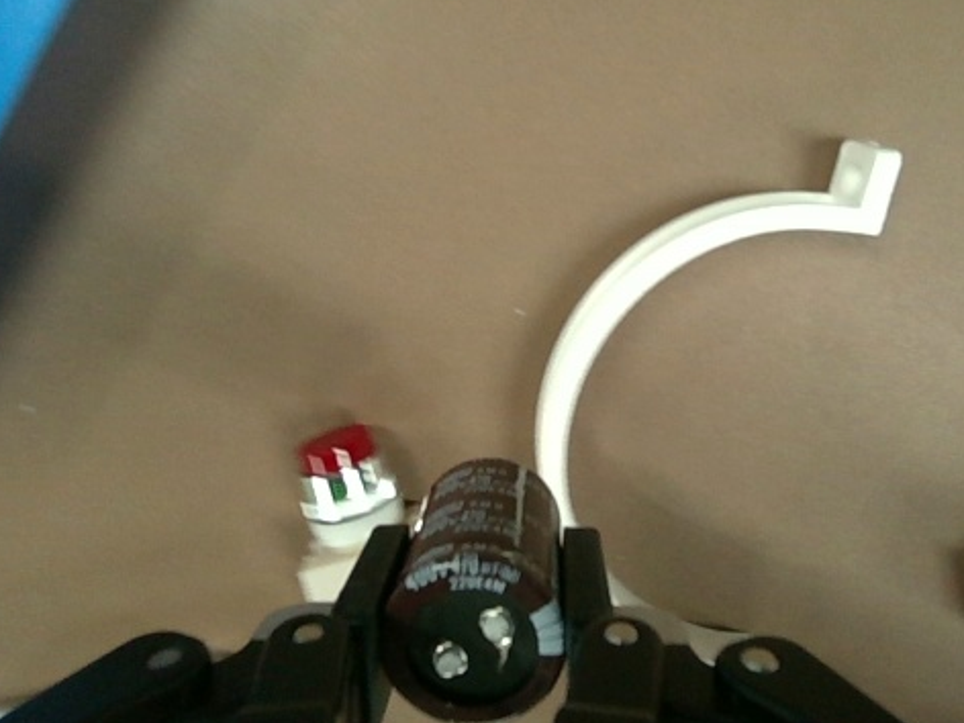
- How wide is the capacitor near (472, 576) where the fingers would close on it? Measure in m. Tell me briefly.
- From the image, the width of the capacitor near (472, 576) is estimated at 0.027 m.
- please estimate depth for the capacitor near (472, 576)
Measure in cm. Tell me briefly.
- The distance between the lens and the capacitor near (472, 576) is 12.1 cm.
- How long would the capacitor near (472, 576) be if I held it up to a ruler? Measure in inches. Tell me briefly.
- The object referred to as the capacitor near (472, 576) is roughly 1.9 in long.
